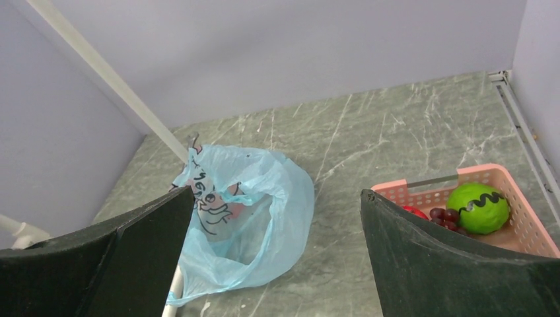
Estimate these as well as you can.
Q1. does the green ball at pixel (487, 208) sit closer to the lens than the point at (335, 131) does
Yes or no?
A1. Yes

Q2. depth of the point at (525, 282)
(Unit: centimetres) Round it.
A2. It's about 5 cm away.

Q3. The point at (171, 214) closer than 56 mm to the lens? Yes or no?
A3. No

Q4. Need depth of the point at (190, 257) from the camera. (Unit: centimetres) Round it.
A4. The depth is 49 cm.

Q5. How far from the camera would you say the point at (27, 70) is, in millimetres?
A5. The camera is 790 mm from the point at (27, 70).

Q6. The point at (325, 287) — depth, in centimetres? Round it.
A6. Close to 50 cm.

